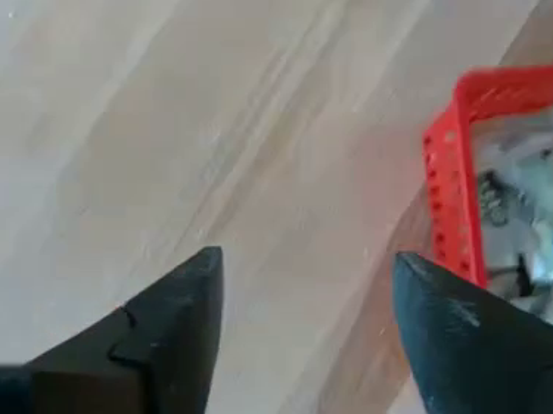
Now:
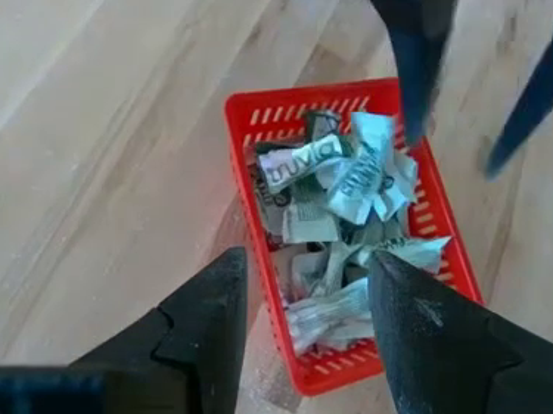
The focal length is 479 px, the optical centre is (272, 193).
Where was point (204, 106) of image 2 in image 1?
[392, 54]
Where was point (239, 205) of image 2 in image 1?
[427, 202]
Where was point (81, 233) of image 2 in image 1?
[223, 226]
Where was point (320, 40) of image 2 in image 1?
out of view
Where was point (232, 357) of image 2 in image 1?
on the gripper
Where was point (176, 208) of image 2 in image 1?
[342, 201]
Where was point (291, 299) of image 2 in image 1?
hidden
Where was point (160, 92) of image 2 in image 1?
[333, 30]
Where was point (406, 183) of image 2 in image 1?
out of view
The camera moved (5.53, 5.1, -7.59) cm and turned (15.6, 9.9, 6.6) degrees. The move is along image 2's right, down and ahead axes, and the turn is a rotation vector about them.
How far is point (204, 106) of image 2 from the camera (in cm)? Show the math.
Match in image 1: (392, 54)
Lens distortion: small
With the camera's turn undone = (392, 54) rotated by (-15.6, -9.9, -6.6) degrees = (295, 183)
Parallax in x = 295 - 204 = 91 px
Pixels from centre = 295 - 272 = 23 px
Depth = (focal length * move right - pixels from centre * move ahead) / parallax = (479 * 5.53 - 23 * (-7.59)) / 91 = (2648.87 - (-174.57)) / 91 = 2823.44 / 91 = 31.0 cm
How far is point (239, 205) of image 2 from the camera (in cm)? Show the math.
Match in image 1: (427, 202)
Lens distortion: small
With the camera's turn undone = (427, 202) rotated by (-15.6, -9.9, -6.6) degrees = (351, 320)
Parallax in y = 320 - 205 = 115 px
Pixels from centre = 320 - 193 = 127 px
Depth = (focal length * move down - pixels from centre * move ahead) / parallax = (479 * 5.1 - 127 * (-7.59)) / 115 = (2442.9 - (-963.93)) / 115 = 3406.83 / 115 = 29.6 cm
